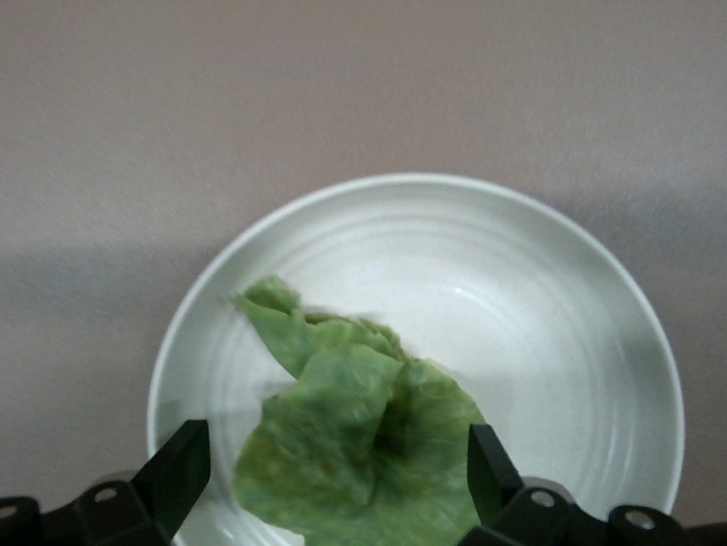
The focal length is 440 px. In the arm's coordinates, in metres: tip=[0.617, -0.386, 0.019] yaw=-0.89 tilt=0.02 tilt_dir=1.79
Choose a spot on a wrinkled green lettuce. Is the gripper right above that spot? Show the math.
Wrinkled green lettuce: pixel (353, 439)
Where the gripper would land: (340, 438)
Error right in the image ≈ 0.005 m
Error up in the image ≈ -0.002 m
Image right, in the arm's axes = (cos(yaw), sin(yaw)) = (cos(-0.89), sin(-0.89)) = (0.629, -0.777)
Image up, in the arm's axes = (-sin(yaw), cos(yaw)) = (0.777, 0.629)
Move = error right * image right + error up * image up = 0.005 * (0.629, -0.777) + (-0.002) * (0.777, 0.629) = (0.002, -0.005) m
Goal = tip + move = (0.617, -0.386) + (0.002, -0.005) = (0.619, -0.391) m
Length of the move = sqrt(0.002^2 + (-0.005)^2) = 0.005 m
Lined up (within 0.02 m)? 0.005 < 0.02, so yes
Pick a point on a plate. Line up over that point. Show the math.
Plate: pixel (567, 320)
Where the gripper would land: (340, 438)
Error right in the image ≈ 0.090 m
Error up in the image ≈ 0.043 m
Image right, in the arm's axes = (cos(yaw), sin(yaw)) = (cos(-0.89), sin(-0.89)) = (0.629, -0.777)
Image up, in the arm's axes = (-sin(yaw), cos(yaw)) = (0.777, 0.629)
Move = error right * image right + error up * image up = 0.090 * (0.629, -0.777) + 0.043 * (0.777, 0.629) = (0.090, -0.043) m
Goal = tip + move = (0.617, -0.386) + (0.090, -0.043) = (0.707, -0.429) m
Length of the move = sqrt(0.090^2 + (-0.043)^2) = 0.100 m
Lined up before moving (within 0.02 m)? 0.100 >= 0.02, so no
